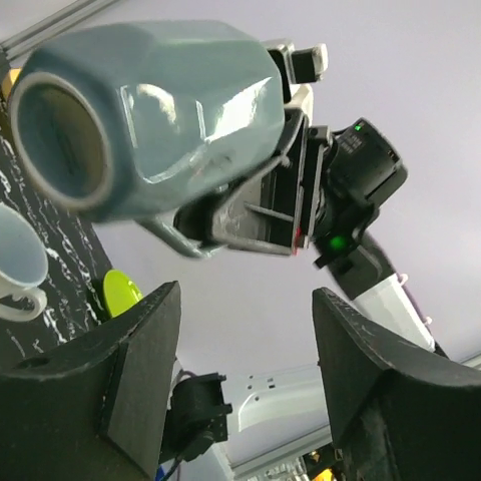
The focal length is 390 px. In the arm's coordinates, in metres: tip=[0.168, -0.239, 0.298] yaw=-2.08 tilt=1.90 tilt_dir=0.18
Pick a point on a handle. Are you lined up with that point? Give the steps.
Handle: pixel (14, 315)
Spot straight below the gripper: left of the image
Offset right in the image ≈ -0.040 m, after correcting for the viewing angle (in raw pixels, the point is right of the landing spot)
Offset up in the image ≈ 0.210 m
Image right, in the arm's axes = (cos(yaw), sin(yaw)) = (cos(-2.08), sin(-2.08)) = (-0.487, -0.873)
Image up, in the arm's axes = (-sin(yaw), cos(yaw)) = (0.873, -0.487)
Move = offset right · image right + offset up · image up = -0.040 · (-0.487, -0.873) + 0.210 · (0.873, -0.487) = (0.203, -0.067) m
Goal = tip + move = (0.168, -0.239) + (0.203, -0.067) = (0.371, -0.306) m
Distance to move = √(0.203² + (-0.067)²) = 0.214 m
Lined up (within 0.02 m)? 0.214 ≥ 0.02, so no
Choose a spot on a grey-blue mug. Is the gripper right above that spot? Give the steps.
Grey-blue mug: pixel (136, 117)
Spot straight below the gripper: left of the image
Offset right in the image ≈ -0.072 m, after correcting for the viewing angle (in raw pixels, the point is right of the landing spot)
Offset up in the image ≈ -0.016 m
Image right, in the arm's axes = (cos(yaw), sin(yaw)) = (cos(-2.08), sin(-2.08)) = (-0.487, -0.873)
Image up, in the arm's axes = (-sin(yaw), cos(yaw)) = (0.873, -0.487)
Move = offset right · image right + offset up · image up = -0.072 · (-0.487, -0.873) + (-0.016) · (0.873, -0.487) = (0.021, 0.071) m
Goal = tip + move = (0.168, -0.239) + (0.021, 0.071) = (0.189, -0.168) m
Distance to move = √(0.021² + 0.071²) = 0.074 m
Lined up (within 0.02 m)? 0.074 ≥ 0.02, so no
